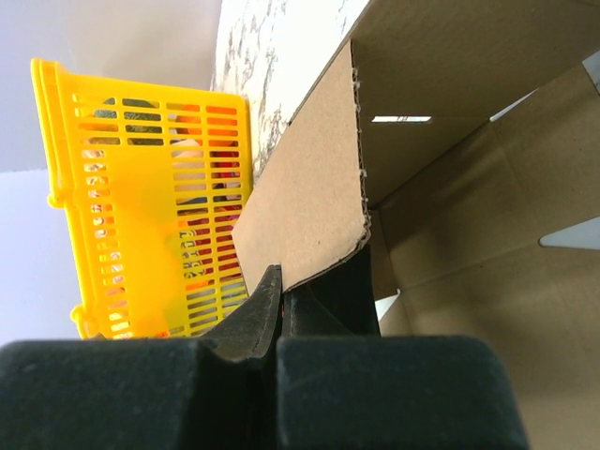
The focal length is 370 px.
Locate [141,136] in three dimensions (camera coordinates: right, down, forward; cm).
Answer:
(-19.5, -10.9, 44.3)

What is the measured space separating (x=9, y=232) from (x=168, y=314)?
1.689 feet

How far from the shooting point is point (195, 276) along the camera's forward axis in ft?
1.702

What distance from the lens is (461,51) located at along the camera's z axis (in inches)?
4.53

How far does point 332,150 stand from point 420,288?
153 millimetres

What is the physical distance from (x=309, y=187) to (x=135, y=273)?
1.420 ft

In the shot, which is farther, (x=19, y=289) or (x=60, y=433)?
(x=19, y=289)

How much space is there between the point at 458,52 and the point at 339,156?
5.9 centimetres

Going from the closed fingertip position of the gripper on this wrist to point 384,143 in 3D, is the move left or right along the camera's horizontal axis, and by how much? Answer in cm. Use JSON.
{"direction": "right", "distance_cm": 4.5}

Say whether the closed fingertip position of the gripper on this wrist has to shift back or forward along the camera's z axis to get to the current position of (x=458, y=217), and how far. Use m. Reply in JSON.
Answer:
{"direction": "forward", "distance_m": 0.042}

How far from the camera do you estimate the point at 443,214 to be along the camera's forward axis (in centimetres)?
20.1

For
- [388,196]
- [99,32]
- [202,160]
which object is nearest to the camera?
[388,196]

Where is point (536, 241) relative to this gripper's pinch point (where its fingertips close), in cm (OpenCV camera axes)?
(10.4, -1.4, 0.4)

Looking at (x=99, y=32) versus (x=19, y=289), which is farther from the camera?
(x=19, y=289)

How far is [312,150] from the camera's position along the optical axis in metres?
0.109

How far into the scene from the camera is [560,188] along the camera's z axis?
142mm

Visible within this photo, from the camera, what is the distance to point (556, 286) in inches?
5.81

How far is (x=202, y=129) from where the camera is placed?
48.1 centimetres

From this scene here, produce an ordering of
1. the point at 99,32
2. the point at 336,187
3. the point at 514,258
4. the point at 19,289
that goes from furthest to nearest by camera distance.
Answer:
the point at 19,289
the point at 99,32
the point at 514,258
the point at 336,187

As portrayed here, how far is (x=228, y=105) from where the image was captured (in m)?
0.494

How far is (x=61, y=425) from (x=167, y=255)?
0.491 meters

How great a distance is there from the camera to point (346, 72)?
0.305 feet

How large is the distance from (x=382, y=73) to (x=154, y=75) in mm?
682

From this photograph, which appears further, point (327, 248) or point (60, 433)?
point (327, 248)

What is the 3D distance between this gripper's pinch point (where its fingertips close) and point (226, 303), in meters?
0.429

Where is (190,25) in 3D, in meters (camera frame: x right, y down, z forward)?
(-0.188, -0.338, 0.614)

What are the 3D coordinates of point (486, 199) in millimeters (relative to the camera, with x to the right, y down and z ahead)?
(88, -13, 175)
